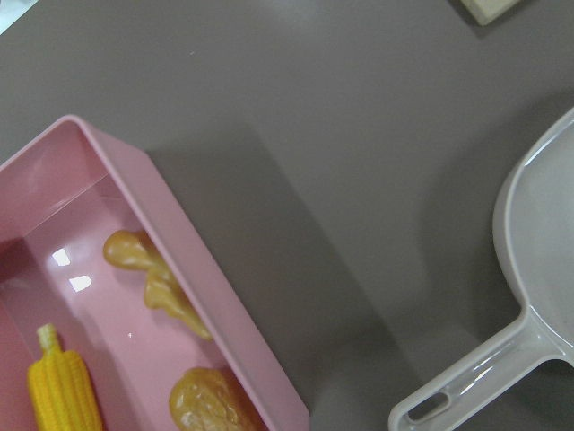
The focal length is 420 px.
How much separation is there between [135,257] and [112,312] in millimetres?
78

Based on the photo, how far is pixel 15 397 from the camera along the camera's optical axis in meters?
0.388

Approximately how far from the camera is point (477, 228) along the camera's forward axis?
1.160 ft

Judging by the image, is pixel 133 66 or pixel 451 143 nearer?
pixel 451 143

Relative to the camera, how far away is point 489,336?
0.352 metres

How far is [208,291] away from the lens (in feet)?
1.071

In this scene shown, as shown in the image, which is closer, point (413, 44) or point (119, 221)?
point (413, 44)

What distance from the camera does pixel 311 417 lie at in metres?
0.379

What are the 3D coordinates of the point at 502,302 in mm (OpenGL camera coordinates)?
(181, -71, -351)

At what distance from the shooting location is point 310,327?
378 mm

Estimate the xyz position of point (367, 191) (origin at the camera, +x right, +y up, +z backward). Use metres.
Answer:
(0.070, 0.023, -0.368)

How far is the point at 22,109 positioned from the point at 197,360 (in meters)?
0.311

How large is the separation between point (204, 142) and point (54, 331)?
23.4 centimetres

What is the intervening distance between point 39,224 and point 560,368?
0.499 metres

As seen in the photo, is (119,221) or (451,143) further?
(119,221)

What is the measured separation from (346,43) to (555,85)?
0.177m

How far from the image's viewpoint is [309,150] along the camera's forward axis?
37.7 centimetres

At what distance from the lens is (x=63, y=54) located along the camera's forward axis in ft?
1.373

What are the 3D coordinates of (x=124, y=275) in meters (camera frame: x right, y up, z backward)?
(-0.159, -0.056, -0.408)

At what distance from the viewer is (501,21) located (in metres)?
0.349

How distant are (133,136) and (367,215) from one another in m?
0.237
